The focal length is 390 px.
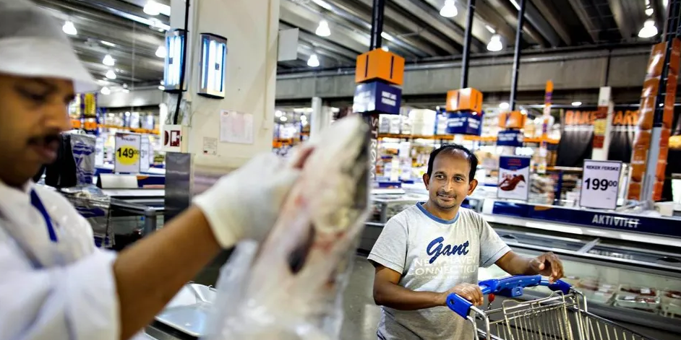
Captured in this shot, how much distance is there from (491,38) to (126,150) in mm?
8467

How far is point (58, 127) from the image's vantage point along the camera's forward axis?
632 millimetres

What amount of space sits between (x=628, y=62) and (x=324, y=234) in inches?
478

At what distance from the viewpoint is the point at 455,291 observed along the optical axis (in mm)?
1480

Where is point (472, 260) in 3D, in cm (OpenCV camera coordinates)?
(62, 43, 185)

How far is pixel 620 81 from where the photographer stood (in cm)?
1005

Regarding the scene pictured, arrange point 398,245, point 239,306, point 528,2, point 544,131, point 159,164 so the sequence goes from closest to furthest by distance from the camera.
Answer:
1. point 239,306
2. point 398,245
3. point 528,2
4. point 544,131
5. point 159,164

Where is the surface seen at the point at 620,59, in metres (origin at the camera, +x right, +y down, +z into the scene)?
(7.11, -2.81, 9.98)

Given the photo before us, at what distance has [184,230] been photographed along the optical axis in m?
0.57

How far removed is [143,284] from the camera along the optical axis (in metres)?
0.55

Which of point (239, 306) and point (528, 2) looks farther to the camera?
point (528, 2)

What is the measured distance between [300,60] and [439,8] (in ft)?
20.7

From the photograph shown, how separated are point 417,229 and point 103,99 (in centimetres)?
2282

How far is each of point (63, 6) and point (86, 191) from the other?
7010mm

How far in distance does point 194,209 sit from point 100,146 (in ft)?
43.0

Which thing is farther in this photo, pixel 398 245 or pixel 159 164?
pixel 159 164

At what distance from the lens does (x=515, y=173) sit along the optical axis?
5.86 m

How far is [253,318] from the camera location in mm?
629

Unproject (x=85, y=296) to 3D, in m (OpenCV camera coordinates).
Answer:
(-0.34, 0.17, 0.51)

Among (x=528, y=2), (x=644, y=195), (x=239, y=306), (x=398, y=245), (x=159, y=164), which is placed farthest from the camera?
(x=159, y=164)

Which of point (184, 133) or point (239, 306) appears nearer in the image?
point (239, 306)

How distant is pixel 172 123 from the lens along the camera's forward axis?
322 cm

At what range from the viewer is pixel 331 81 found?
14.0 meters
